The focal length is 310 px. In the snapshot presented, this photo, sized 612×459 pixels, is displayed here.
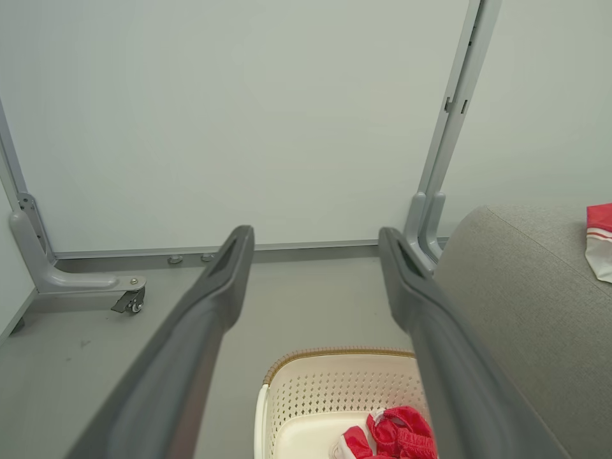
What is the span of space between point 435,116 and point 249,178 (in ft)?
1.62

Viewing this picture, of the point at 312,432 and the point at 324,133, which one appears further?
the point at 324,133

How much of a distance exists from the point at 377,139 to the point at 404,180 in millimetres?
150

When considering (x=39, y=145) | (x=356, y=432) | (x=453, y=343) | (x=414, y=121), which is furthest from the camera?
(x=414, y=121)

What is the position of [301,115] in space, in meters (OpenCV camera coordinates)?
(-0.009, -0.261, 0.701)

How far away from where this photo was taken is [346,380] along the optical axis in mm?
527

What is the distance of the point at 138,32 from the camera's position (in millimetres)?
552

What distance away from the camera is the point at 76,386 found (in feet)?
1.83

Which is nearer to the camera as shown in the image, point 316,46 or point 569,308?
point 569,308

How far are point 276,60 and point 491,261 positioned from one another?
1.886ft

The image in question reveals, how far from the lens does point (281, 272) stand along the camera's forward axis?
2.922 feet

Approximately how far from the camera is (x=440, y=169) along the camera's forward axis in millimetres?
860

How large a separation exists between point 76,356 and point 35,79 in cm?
53.8

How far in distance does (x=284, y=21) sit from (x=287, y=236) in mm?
506

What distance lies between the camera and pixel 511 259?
0.53 meters

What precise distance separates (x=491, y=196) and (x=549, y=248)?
0.51 meters

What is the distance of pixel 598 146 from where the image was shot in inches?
36.87

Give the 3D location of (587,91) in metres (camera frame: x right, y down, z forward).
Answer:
(0.791, -0.387, 0.825)

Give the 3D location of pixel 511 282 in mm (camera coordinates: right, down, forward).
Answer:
(346, 88, 519)

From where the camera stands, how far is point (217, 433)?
1.700 ft

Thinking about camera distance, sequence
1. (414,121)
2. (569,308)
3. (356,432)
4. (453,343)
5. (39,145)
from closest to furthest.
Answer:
1. (453,343)
2. (569,308)
3. (356,432)
4. (39,145)
5. (414,121)

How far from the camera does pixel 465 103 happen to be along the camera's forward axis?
2.542ft

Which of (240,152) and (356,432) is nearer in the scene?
(356,432)
